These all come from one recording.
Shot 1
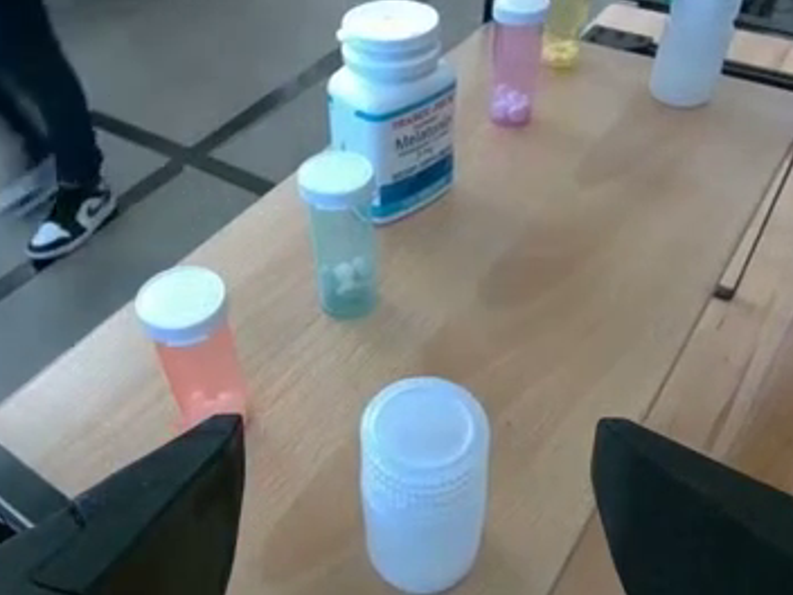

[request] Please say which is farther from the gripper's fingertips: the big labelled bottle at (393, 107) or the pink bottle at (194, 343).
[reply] the big labelled bottle
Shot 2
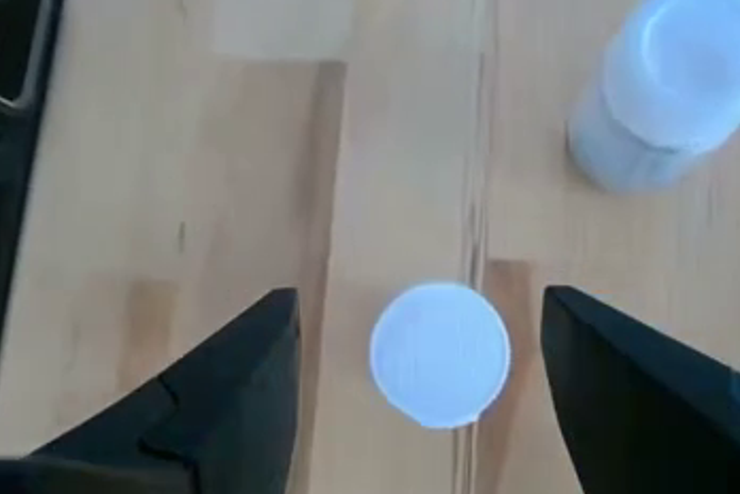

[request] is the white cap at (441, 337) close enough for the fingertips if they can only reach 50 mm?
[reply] yes
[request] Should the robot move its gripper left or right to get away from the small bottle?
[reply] left
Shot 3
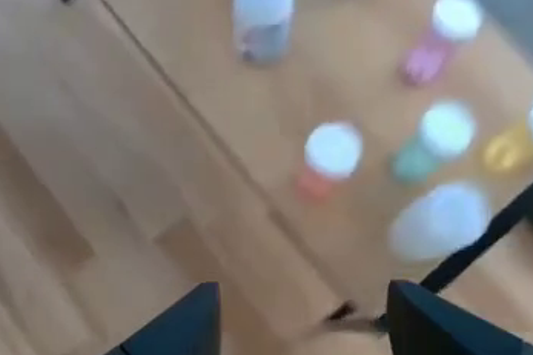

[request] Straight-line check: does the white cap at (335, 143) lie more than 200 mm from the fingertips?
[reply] no
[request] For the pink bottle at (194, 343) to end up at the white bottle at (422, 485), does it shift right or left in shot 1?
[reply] right
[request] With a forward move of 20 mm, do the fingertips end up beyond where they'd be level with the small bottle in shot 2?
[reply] no
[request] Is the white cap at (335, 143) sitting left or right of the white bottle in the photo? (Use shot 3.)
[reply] left
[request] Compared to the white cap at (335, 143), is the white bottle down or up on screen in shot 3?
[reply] down
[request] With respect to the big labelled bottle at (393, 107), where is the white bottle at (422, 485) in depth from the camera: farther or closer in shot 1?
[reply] closer
